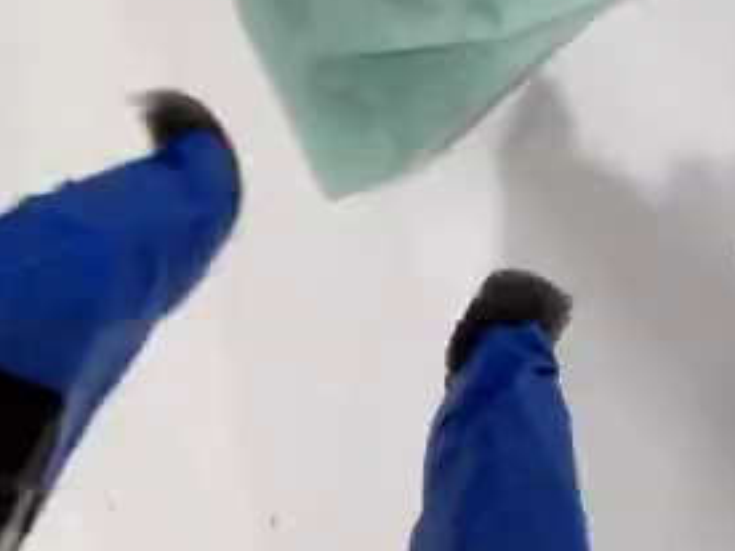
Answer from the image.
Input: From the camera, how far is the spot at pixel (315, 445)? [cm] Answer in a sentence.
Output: It's about 32.4 centimetres away.
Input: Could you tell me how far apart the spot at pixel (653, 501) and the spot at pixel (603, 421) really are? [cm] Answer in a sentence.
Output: The distance is about 2.1 centimetres.
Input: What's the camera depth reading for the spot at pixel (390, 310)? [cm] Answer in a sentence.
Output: It's 31.1 centimetres away.
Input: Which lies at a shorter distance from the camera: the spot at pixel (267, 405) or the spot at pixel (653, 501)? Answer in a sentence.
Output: That would be the spot at pixel (653, 501).
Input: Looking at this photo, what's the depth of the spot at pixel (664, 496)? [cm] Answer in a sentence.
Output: The camera is 28.3 centimetres from the spot at pixel (664, 496).
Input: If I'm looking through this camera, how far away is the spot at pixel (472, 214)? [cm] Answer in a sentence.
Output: It's about 30.0 centimetres away.
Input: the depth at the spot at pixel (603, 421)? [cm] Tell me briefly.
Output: Close to 28.8 centimetres.
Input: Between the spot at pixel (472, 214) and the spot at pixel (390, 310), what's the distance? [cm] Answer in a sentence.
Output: That's roughly 3.1 centimetres.
